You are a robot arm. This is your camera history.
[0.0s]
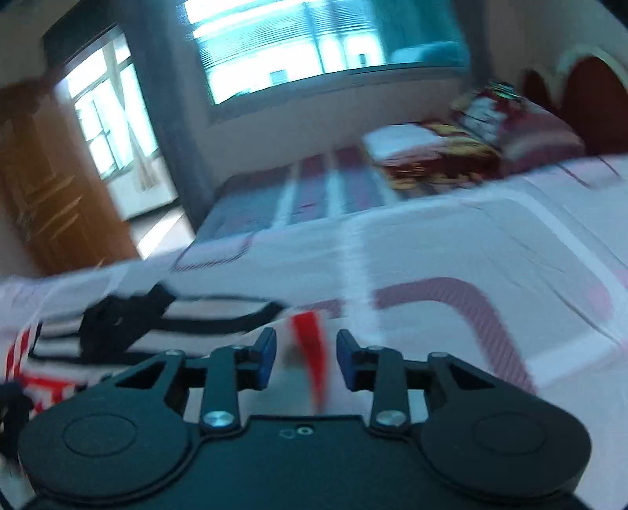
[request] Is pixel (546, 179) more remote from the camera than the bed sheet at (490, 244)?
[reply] Yes
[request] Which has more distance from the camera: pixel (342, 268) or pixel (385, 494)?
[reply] pixel (342, 268)
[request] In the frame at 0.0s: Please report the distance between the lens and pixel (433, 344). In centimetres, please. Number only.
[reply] 17.9
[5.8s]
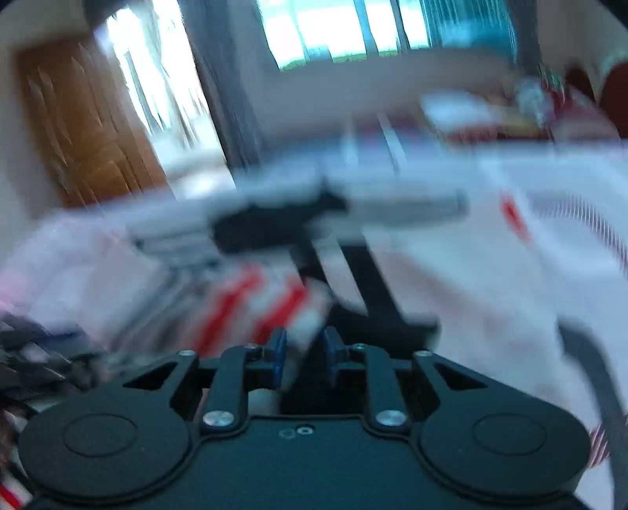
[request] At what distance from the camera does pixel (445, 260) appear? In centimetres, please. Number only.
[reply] 20.2
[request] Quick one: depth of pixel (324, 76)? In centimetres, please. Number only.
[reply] 146.2
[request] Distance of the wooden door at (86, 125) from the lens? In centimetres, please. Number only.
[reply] 131.6
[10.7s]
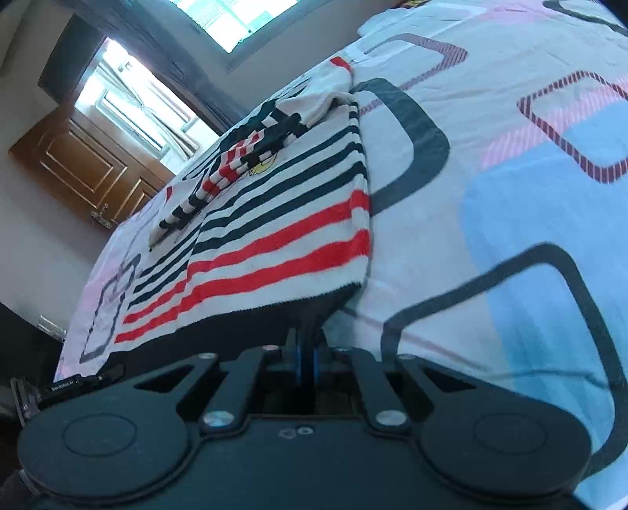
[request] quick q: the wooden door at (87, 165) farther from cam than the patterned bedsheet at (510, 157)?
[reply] Yes
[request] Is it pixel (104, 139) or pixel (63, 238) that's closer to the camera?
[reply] pixel (63, 238)
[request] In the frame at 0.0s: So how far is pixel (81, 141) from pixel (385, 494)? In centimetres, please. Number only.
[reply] 255.3
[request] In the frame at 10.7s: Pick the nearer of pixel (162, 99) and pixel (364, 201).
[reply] pixel (364, 201)
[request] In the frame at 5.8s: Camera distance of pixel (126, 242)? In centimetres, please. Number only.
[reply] 35.8
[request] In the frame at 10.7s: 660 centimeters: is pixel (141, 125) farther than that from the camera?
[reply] No
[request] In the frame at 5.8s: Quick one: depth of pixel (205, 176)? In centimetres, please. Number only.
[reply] 294.9
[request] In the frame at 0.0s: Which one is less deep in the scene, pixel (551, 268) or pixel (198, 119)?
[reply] pixel (551, 268)
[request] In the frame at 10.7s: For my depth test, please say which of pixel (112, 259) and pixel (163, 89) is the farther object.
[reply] pixel (163, 89)
